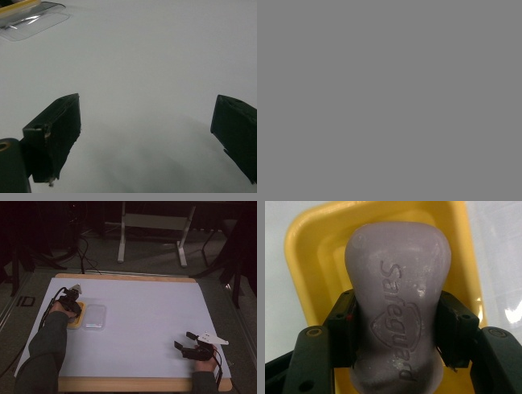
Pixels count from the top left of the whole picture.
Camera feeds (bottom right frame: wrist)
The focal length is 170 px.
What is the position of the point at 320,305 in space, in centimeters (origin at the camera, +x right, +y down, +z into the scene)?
(-4.5, 0.5, 10.5)

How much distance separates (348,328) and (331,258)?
64 millimetres

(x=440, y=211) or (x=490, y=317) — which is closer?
(x=440, y=211)

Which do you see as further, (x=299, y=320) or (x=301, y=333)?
(x=299, y=320)

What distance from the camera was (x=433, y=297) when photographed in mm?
78

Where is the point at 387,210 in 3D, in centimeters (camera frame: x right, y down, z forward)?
(-0.4, -4.9, 9.7)

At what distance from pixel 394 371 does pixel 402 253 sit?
5.1 centimetres

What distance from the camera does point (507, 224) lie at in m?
0.12

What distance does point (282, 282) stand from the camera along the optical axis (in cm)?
12.5

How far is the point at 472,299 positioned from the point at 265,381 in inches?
3.69

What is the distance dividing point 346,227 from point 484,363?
9.4 centimetres

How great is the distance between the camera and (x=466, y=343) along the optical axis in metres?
0.07

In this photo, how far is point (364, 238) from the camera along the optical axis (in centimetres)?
7.2

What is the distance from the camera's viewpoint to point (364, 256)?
0.231 ft

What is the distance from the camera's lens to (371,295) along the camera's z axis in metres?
0.07

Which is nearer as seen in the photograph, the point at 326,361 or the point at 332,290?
the point at 326,361

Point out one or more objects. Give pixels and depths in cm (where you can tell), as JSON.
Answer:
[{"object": "yellow dish", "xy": [301, 261]}, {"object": "pale purple soap bar", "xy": [397, 301], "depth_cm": 7.3}]

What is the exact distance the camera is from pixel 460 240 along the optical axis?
0.276 ft
